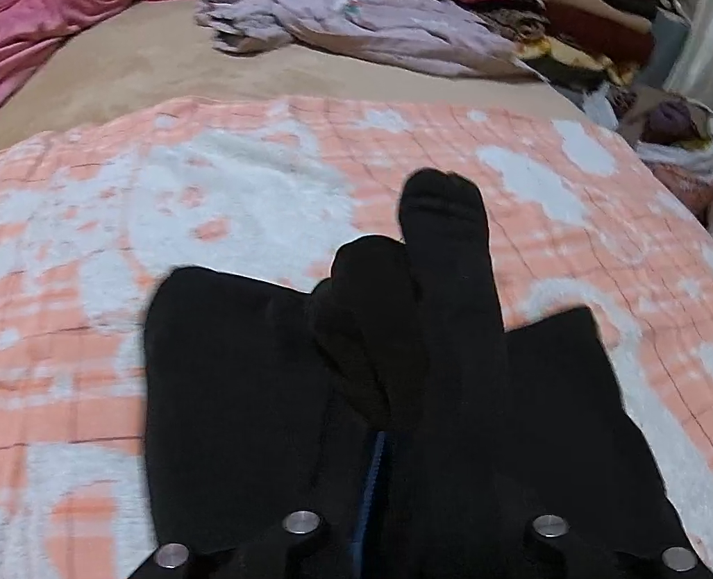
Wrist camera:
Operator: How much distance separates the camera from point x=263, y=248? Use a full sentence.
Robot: In camera coordinates, point x=263, y=248 has a depth of 11.5in.
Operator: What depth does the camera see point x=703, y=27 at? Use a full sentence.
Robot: Point x=703, y=27 sits 40.1in from the camera.
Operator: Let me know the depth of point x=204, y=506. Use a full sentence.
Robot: The distance from the camera to point x=204, y=506 is 6.3in.
